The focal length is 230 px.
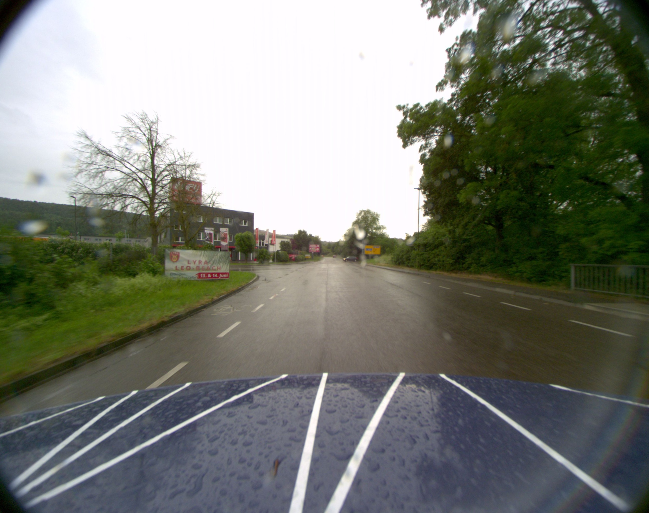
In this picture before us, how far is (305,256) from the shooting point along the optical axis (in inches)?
2678

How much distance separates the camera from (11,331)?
477 centimetres

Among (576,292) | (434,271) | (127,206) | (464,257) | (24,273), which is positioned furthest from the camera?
(434,271)

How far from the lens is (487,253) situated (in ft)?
44.7

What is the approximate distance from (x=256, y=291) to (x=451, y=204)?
44.1ft

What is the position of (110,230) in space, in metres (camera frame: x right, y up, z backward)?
(-11.88, 1.56, -12.56)

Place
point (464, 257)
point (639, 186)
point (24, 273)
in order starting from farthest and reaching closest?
1. point (464, 257)
2. point (639, 186)
3. point (24, 273)

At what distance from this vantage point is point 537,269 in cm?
1100

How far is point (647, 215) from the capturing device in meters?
6.91

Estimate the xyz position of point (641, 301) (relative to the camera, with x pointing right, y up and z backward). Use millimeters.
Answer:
(8645, -1160, -6250)

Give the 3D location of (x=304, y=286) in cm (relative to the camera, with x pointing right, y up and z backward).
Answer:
(-116, -151, -1260)

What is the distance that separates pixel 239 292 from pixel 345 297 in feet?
17.2

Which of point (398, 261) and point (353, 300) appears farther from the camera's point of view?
point (398, 261)

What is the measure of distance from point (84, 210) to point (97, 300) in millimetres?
8107

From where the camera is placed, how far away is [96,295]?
7.52 metres

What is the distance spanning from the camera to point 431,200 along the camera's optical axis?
17.3 m

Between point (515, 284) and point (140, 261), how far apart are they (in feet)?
65.8

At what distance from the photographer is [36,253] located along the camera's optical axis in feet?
20.4

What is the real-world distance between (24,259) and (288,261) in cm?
4607

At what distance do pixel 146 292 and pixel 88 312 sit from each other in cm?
244

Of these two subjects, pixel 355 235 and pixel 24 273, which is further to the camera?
pixel 355 235

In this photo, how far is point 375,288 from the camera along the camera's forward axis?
11190 millimetres

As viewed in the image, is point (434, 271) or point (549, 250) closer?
point (549, 250)
